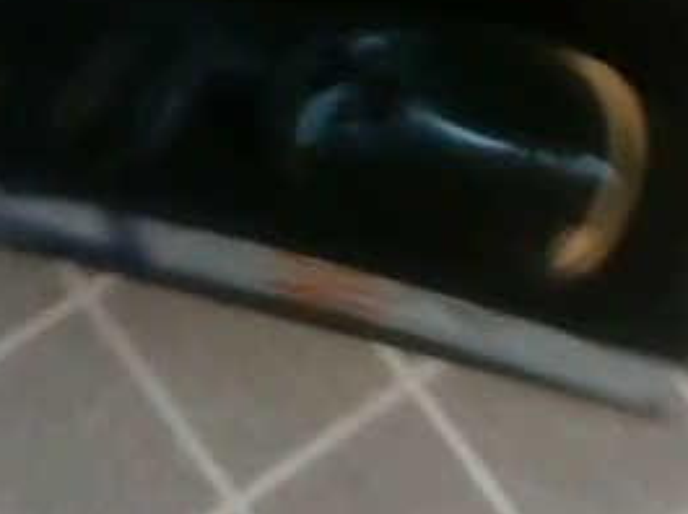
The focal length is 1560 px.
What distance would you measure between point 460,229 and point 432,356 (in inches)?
1.19

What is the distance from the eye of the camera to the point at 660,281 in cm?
26.1

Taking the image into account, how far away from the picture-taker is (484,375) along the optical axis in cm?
28.4

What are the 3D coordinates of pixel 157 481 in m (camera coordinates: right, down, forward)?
(-0.033, 0.040, 0.275)

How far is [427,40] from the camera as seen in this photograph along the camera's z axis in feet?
0.90

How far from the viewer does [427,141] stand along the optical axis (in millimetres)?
268

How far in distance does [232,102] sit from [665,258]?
0.253 feet

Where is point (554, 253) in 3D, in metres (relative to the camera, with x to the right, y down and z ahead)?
(0.034, 0.000, 0.263)

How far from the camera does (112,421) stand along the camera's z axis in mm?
278

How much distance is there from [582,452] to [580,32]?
0.07 m

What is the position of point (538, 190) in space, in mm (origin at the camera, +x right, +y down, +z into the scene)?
(32, -11, 265)

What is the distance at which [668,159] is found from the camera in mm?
268

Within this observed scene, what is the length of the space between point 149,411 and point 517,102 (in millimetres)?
84

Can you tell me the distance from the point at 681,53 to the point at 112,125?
96 mm

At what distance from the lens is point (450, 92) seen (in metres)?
0.27

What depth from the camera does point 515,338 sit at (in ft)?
0.88

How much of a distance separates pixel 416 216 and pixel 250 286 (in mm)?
33

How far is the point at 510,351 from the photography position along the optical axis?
0.895 feet
